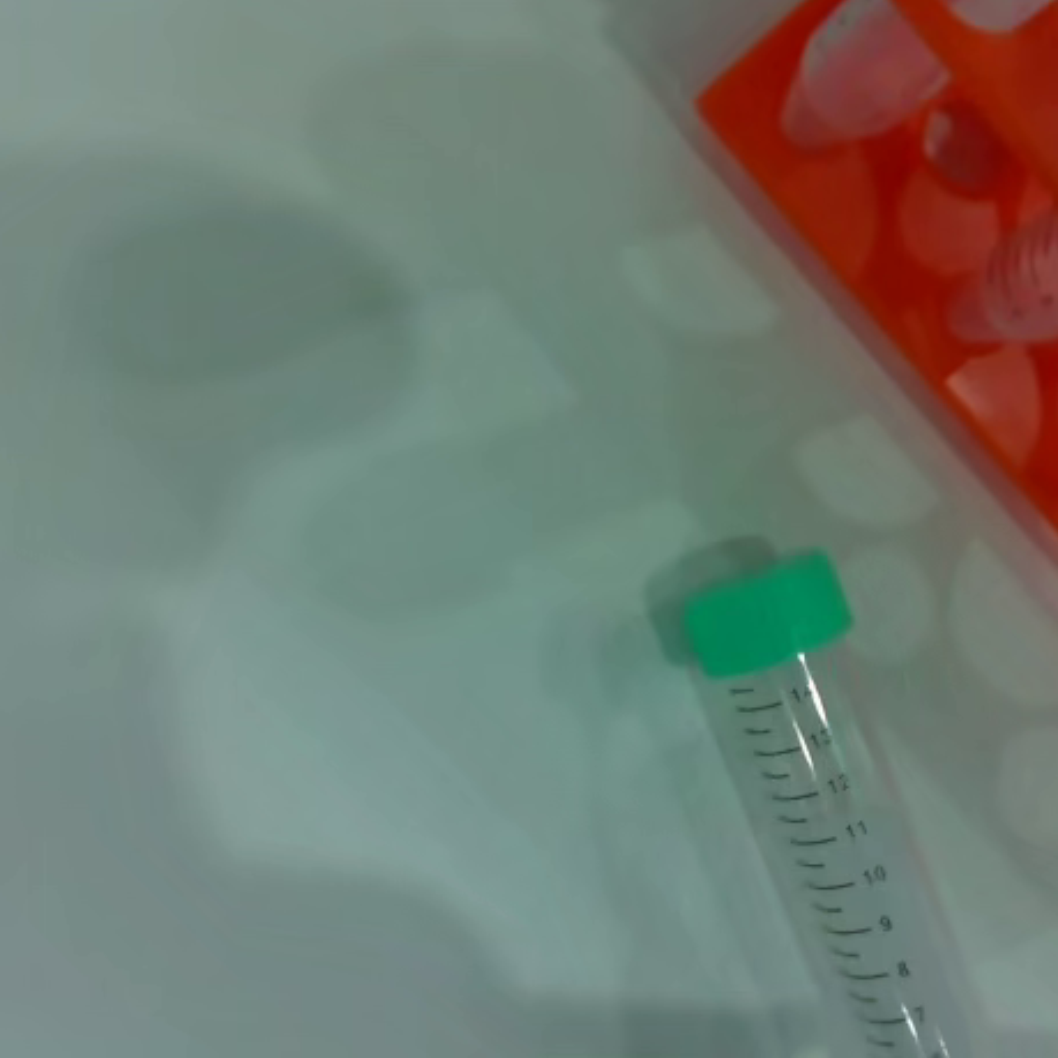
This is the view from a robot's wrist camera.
In the real world, how wide is the ribbed green cap? -> 1.1 centimeters
In the real world, how long is the ribbed green cap? -> 2.0 centimeters
the depth at the ribbed green cap? -> 16.7 centimeters
